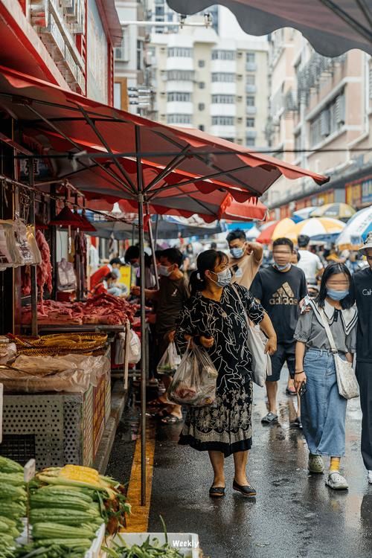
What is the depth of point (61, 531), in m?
3.562
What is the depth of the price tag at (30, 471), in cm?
364.0
